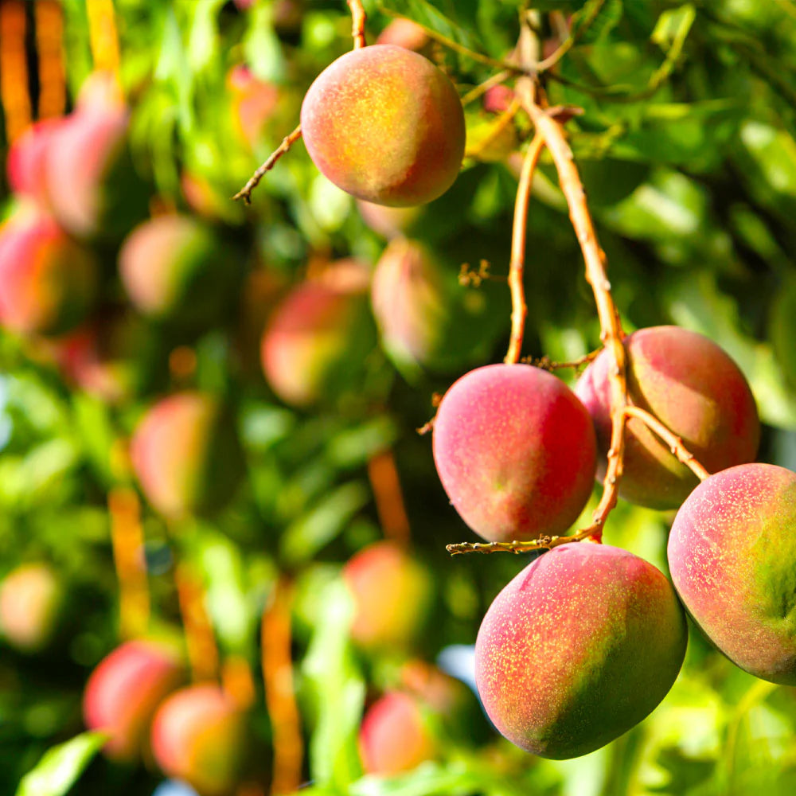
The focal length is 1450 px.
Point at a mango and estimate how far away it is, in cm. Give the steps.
Pixel: (579, 649)
Edges: (501, 731), (655, 567)
Size in pixels = √((655 - 501)² + (731 - 567)²) = 225 px
Real size ≈ 9.1 cm
Depth = focal length × real size / size in pixels = 1450 × 9.1 / 225 = 58.6 cm
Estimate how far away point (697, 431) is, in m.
0.660
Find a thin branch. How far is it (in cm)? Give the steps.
Pixel: (602, 302)
Edges: (538, 105), (598, 538)
Size in pixels = √((598 - 538)² + (538 - 105)²) = 437 px
Real size ≈ 19.4 cm
Depth = focal length × real size / size in pixels = 1450 × 19.4 / 437 = 64.4 cm
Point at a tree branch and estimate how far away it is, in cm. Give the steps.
Pixel: (520, 251)
Edges: (511, 364), (536, 133)
Size in pixels = √((536 - 511)² + (364 - 133)²) = 232 px
Real size ≈ 11.0 cm
Depth = focal length × real size / size in pixels = 1450 × 11.0 / 232 = 68.8 cm
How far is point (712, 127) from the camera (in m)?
0.882
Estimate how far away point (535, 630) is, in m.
0.582
